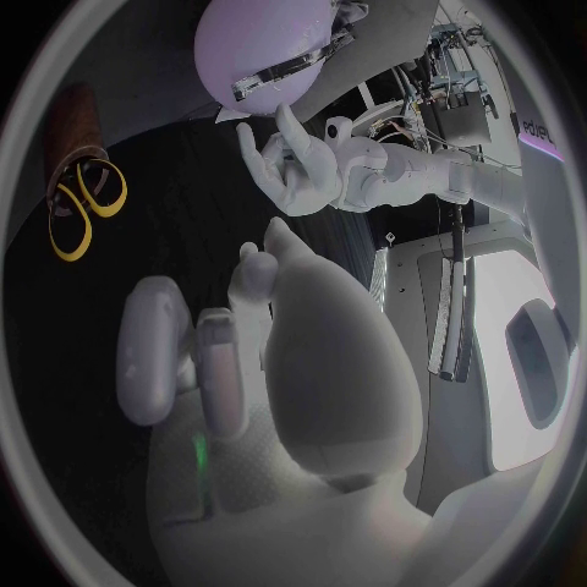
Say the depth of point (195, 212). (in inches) Approximately 22.2 in.
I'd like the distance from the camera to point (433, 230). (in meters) Approximately 1.975 m.
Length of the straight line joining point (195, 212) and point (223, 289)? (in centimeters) Approximately 27.7 cm.
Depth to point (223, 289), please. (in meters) Approximately 0.638 m.
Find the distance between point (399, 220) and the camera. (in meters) Approximately 2.252 m.
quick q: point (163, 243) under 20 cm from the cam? No.
